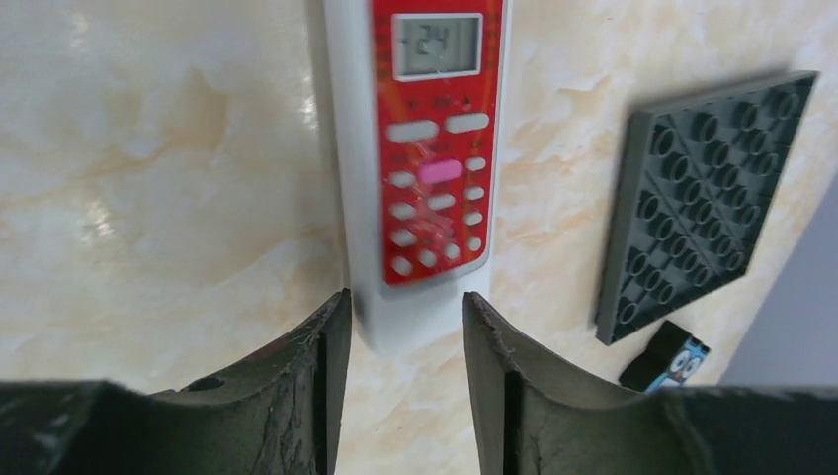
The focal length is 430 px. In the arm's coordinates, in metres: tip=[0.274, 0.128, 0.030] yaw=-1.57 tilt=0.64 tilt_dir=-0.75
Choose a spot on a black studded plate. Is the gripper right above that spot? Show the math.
Black studded plate: at (708, 141)
Where the gripper would land: (407, 299)
Offset right in the picture: about 0.163 m
Offset up in the picture: about 0.042 m
Picture right, in the arm's axes = (cos(yaw), sin(yaw)) = (cos(-1.57), sin(-1.57)) = (0.001, -1.000)
Picture up, in the arm's axes = (-sin(yaw), cos(yaw)) = (1.000, 0.001)
Move = offset right * picture right + offset up * picture up = 0.163 * (0.001, -1.000) + 0.042 * (1.000, 0.001) = (0.042, -0.163) m
New position = tip + move = (0.274, 0.128) + (0.042, -0.163) = (0.316, -0.035) m
Distance to move = sqrt(0.042^2 + (-0.163)^2) = 0.168 m
Lined up (within 0.02 m)? 0.168 >= 0.02, so no
